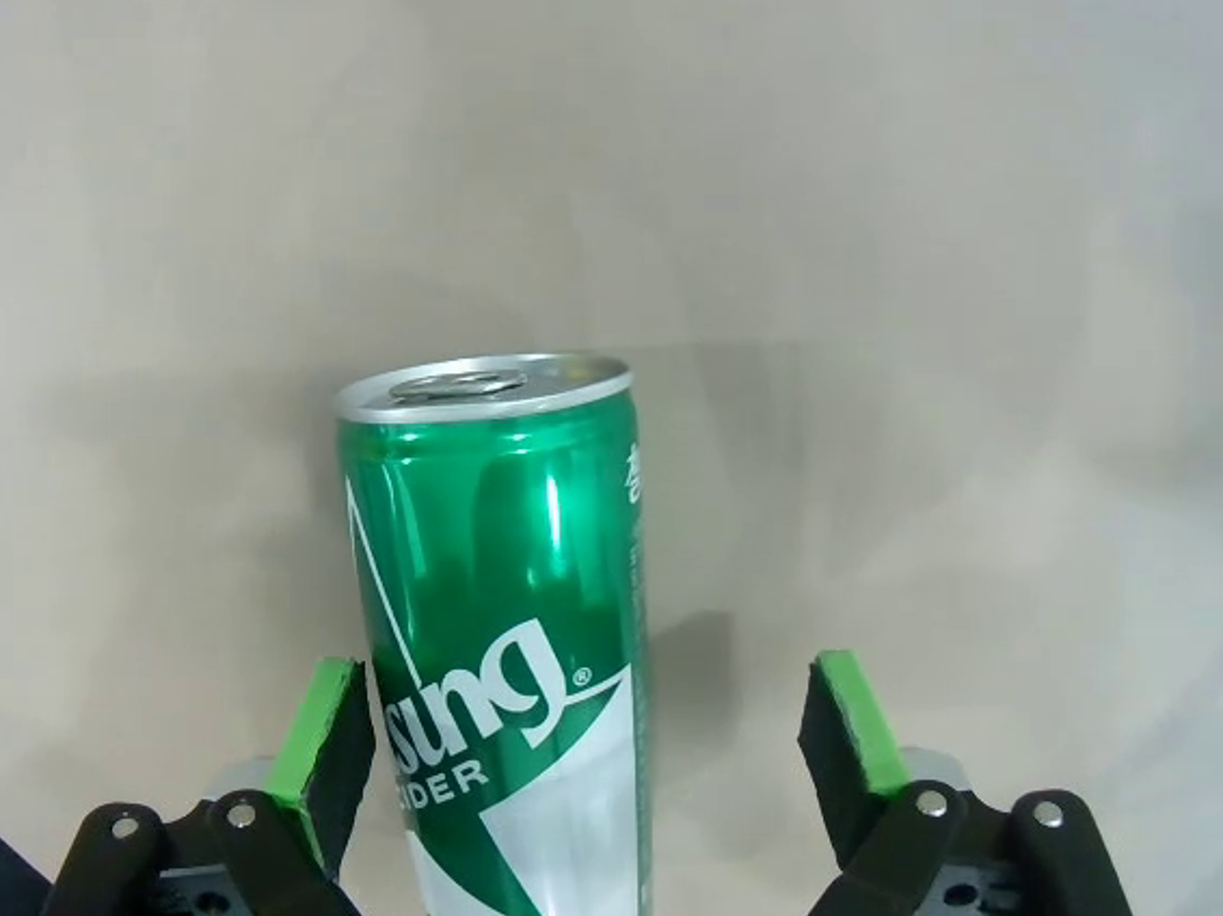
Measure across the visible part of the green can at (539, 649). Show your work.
Real size: about 4.7 cm
Opposite edges: (373, 664), (644, 640)
Size in the image = sqrt((644 - 373)^2 + (664 - 640)^2) = 272 px
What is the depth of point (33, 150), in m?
0.148
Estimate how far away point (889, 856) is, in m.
0.079
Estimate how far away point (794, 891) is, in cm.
18.9
